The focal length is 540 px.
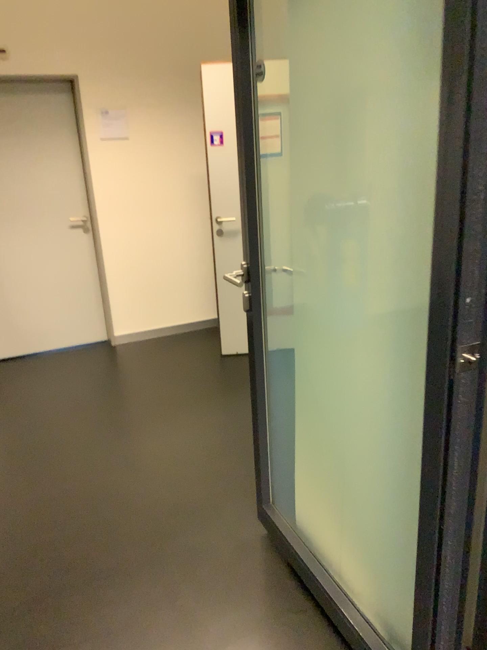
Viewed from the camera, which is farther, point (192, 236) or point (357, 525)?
point (192, 236)

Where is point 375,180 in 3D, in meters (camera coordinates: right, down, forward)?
(0.32, -0.33, 1.29)

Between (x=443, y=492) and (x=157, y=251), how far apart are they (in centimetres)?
361

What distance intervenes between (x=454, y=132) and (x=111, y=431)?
2.54 meters

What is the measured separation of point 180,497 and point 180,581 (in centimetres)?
49

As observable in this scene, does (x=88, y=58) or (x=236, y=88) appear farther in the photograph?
(x=88, y=58)

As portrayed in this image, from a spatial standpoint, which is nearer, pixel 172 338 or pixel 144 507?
pixel 144 507

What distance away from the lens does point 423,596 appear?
1.19 metres

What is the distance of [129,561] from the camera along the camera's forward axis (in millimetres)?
2018

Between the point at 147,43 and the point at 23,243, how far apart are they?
5.68 feet

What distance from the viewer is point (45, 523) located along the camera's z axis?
226cm

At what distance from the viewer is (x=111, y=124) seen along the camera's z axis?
4.00 metres

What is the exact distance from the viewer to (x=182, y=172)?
433 cm

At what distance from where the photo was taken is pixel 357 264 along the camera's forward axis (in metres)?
1.41

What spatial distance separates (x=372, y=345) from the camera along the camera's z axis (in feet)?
4.64

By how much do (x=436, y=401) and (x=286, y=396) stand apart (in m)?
0.81

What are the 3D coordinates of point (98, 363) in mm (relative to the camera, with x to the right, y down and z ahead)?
(-1067, 336, 4039)

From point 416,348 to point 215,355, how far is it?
9.42 feet

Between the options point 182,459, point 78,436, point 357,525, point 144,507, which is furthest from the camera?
point 78,436

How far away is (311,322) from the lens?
1.65m

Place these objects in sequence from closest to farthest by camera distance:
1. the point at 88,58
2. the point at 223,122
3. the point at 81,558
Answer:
the point at 81,558 → the point at 223,122 → the point at 88,58

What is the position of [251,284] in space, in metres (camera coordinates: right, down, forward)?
(0.03, -0.11, 1.79)

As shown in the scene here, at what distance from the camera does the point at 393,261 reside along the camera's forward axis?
4.18 ft
